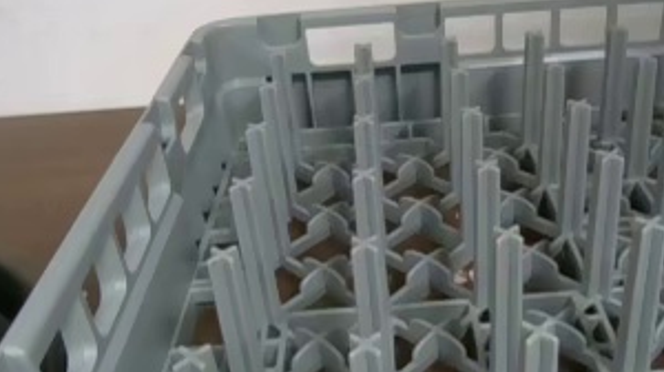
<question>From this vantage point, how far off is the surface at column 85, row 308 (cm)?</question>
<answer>Approx. 26.7 cm</answer>
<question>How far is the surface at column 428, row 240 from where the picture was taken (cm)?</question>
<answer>Approx. 40.6 cm</answer>
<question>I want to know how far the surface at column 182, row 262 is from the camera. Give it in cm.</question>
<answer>Approx. 38.5 cm</answer>
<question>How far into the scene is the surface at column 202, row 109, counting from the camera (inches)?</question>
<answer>Approx. 18.0 in</answer>
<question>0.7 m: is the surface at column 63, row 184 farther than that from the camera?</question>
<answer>No</answer>
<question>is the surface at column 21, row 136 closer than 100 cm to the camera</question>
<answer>Yes</answer>
